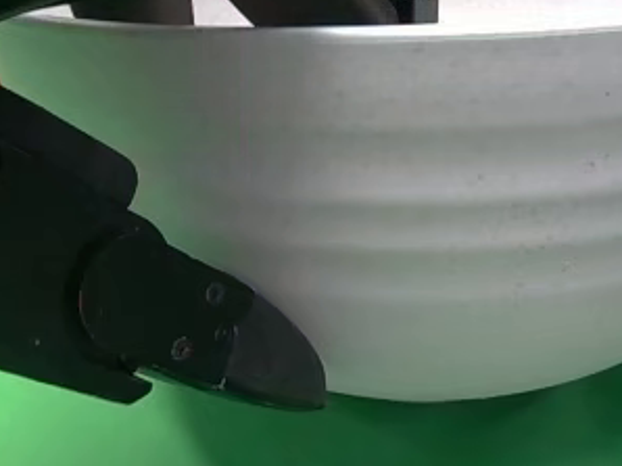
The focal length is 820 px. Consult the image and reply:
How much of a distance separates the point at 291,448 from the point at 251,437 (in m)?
0.01

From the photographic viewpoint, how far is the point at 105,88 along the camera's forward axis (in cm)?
13.4

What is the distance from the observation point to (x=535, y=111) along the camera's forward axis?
0.377 ft

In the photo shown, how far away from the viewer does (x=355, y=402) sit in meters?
0.20

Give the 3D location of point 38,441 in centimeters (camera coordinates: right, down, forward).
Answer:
(-6.4, 4.9, 20.0)

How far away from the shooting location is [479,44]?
10.8 centimetres

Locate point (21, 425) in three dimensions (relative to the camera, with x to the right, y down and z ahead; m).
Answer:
(-0.070, 0.046, 0.205)

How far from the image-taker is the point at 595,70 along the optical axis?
11.1 centimetres

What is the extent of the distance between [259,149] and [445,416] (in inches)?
3.76

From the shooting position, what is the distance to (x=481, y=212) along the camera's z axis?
128 millimetres

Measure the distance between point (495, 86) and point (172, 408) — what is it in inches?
5.01

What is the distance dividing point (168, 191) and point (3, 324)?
0.04 metres

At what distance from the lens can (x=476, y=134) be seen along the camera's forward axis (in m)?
0.12

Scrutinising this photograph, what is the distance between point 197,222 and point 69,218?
0.04m

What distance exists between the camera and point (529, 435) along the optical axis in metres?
0.19

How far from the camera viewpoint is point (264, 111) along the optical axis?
0.12 m

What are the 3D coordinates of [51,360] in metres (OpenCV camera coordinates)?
(-0.034, 0.017, 0.111)

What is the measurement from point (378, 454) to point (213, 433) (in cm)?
3.9
